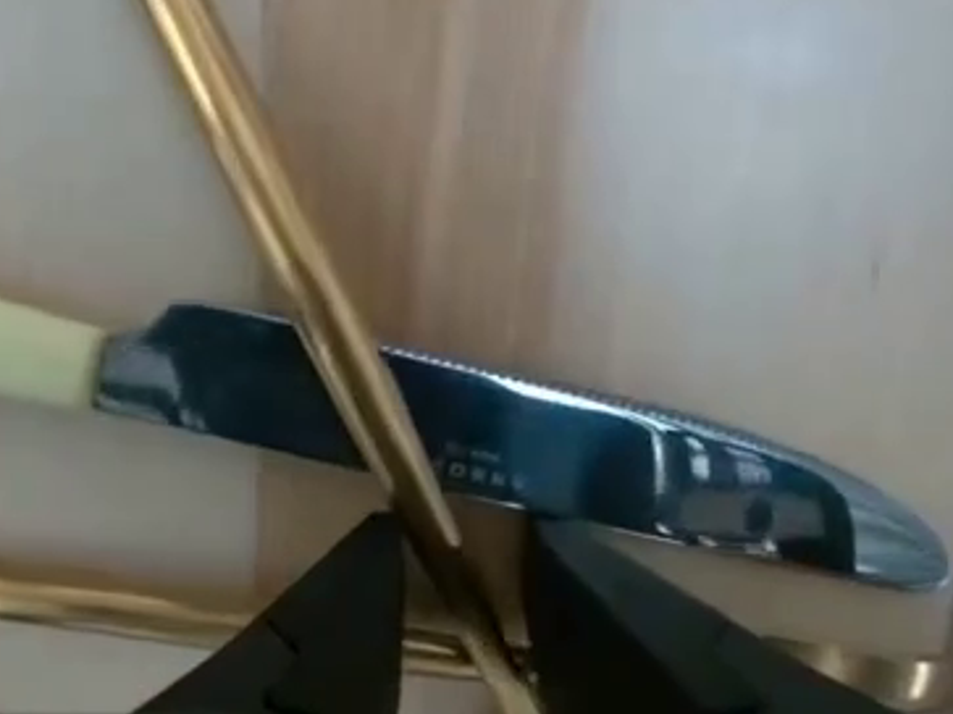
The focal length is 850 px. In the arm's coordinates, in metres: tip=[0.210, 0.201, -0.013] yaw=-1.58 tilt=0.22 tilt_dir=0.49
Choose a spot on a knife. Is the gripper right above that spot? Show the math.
Knife: pixel (536, 463)
Spot straight below the gripper: (470, 546)
Offset right in the picture ~ 0.007 m
Offset up in the picture ~ 0.014 m
Picture right, in the arm's axes = (cos(yaw), sin(yaw)) = (cos(-1.58), sin(-1.58)) = (-0.009, -1.000)
Picture up, in the arm's axes = (-sin(yaw), cos(yaw)) = (1.000, -0.009)
Move = offset right * picture right + offset up * picture up = 0.007 * (-0.009, -1.000) + 0.014 * (1.000, -0.009) = (0.014, -0.007) m
New position = tip + move = (0.210, 0.201) + (0.014, -0.007) = (0.224, 0.194) m
Length of the move = sqrt(0.014**2 + (-0.007)**2) = 0.016 m
Lined up (within 0.02 m)? 0.016 < 0.02, so yes
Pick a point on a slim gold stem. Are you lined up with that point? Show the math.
Slim gold stem: pixel (431, 518)
Spot straight below the gripper: (470, 546)
Offset right in the picture ~ -0.005 m
Offset up in the picture ~ 0.007 m
Picture right, in the arm's axes = (cos(yaw), sin(yaw)) = (cos(-1.58), sin(-1.58)) = (-0.009, -1.000)
Picture up, in the arm's axes = (-sin(yaw), cos(yaw)) = (1.000, -0.009)
Move = offset right * picture right + offset up * picture up = -0.005 * (-0.009, -1.000) + 0.007 * (1.000, -0.009) = (0.007, 0.005) m
New position = tip + move = (0.210, 0.201) + (0.007, 0.005) = (0.217, 0.206) m
Length of the move = sqrt(0.007**2 + 0.005**2) = 0.009 m
Lined up (within 0.02 m)? 0.009 < 0.02, so yes
